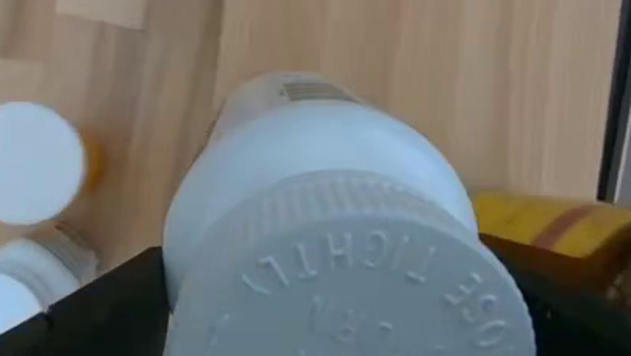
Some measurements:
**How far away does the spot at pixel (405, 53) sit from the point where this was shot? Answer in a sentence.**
The camera is 23.8 centimetres from the spot at pixel (405, 53).

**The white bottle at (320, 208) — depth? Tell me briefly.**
Roughly 6.3 centimetres.

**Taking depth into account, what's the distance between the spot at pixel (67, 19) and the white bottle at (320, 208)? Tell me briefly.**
Straight line: 22.7 centimetres.

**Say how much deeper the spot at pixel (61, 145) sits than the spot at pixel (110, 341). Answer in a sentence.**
I'd say 10.8 centimetres.

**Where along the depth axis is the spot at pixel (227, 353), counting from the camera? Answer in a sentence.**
The spot at pixel (227, 353) sits about 6.3 centimetres away.

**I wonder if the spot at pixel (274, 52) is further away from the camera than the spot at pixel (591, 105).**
no

